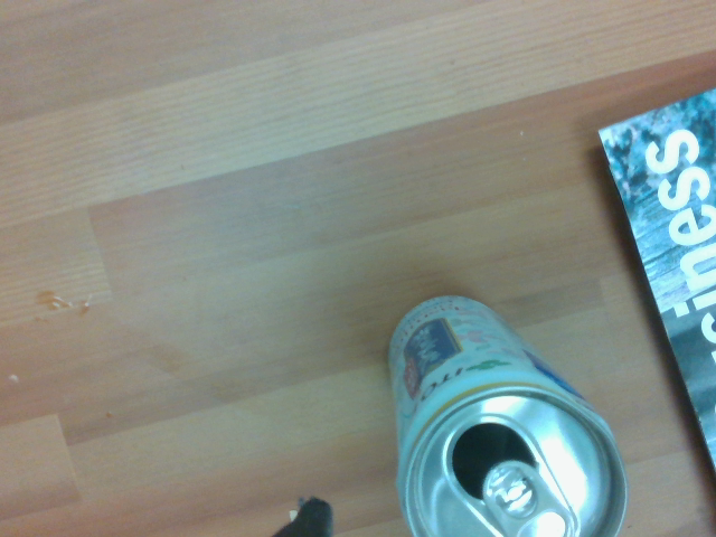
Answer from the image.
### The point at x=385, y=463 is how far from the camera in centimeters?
About 30.8 centimeters.

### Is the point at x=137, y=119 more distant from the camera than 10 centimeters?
yes

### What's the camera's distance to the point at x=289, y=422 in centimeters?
30.7 centimeters or so.

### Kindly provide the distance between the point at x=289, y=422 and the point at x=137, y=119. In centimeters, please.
Roughly 15.0 centimeters.

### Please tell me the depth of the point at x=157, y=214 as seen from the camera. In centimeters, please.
Close to 30.0 centimeters.

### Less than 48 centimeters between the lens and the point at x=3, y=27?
yes

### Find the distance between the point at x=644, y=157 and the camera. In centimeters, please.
I'd estimate 29.0 centimeters.

